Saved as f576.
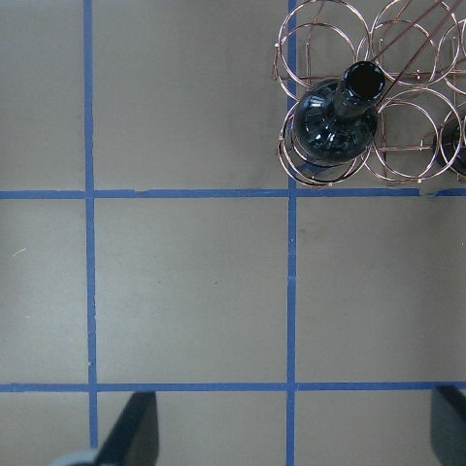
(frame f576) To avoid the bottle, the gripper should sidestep left.
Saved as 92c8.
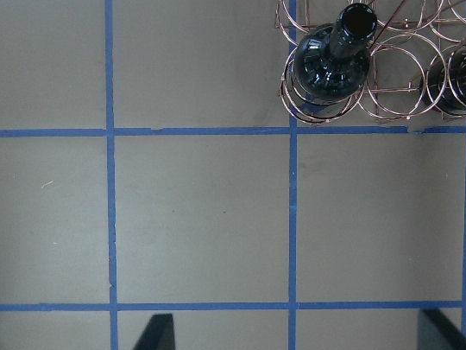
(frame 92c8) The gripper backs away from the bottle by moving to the left.
